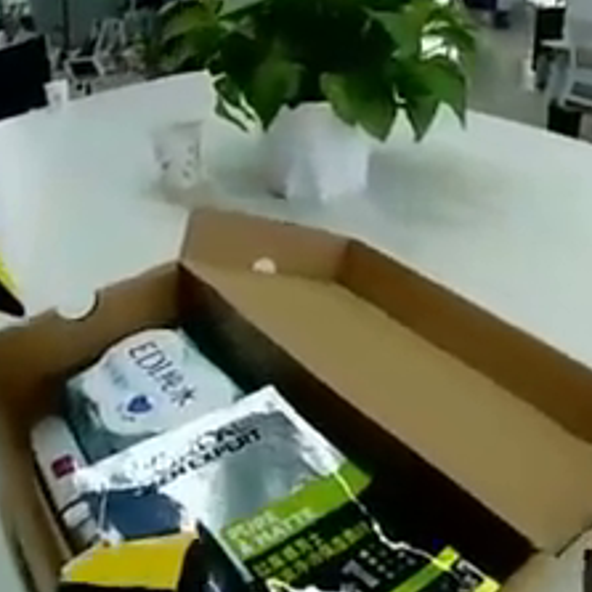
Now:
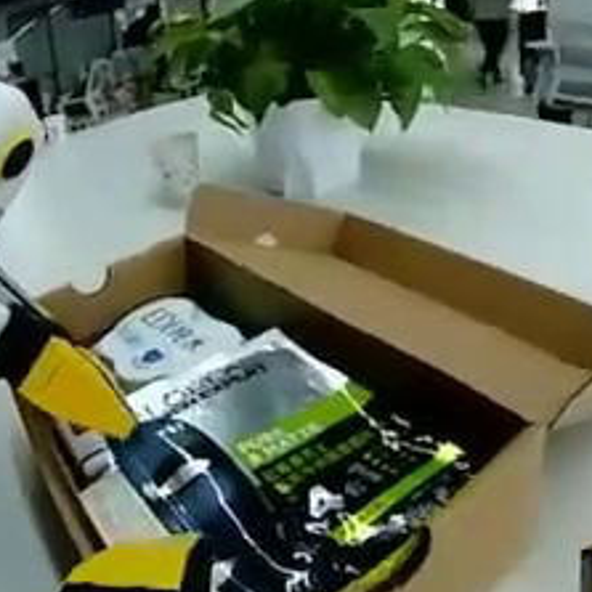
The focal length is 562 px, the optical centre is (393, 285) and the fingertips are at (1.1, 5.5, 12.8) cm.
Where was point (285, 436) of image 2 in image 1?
[278, 523]
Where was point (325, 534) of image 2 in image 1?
out of view
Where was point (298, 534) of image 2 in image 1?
out of view
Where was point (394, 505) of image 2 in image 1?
out of view
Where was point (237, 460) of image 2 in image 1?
[227, 548]
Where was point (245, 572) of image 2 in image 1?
out of view
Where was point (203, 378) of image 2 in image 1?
[192, 442]
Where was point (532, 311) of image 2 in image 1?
[536, 371]
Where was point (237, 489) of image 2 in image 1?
[227, 583]
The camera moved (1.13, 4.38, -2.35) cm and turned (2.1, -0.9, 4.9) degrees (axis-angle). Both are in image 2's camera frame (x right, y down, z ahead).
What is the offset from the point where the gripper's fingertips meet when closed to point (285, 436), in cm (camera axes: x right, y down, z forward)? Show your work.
In image 1: (278, 523)
Lens distortion: too large to triangulate
Depth by eye ≈ 23.6 cm
Right of the camera ≈ -4.7 cm
Down from the camera ≈ 6.6 cm
Offset = (right, down, depth) − fingertips = (-4.7, 6.6, 23.6) − (1.1, 5.5, 12.8) = (-5.8, 1.1, 10.8) cm
Between the fingers? no
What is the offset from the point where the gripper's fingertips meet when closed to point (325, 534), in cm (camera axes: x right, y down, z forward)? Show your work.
In image 1: out of view, so can't triangulate
Depth by eye ≈ 18.8 cm
Right of the camera ≈ -2.5 cm
Down from the camera ≈ 9.0 cm
Offset = (right, down, depth) − fingertips = (-2.5, 9.0, 18.8) − (1.1, 5.5, 12.8) = (-3.6, 3.5, 6.0) cm
Between the fingers? no
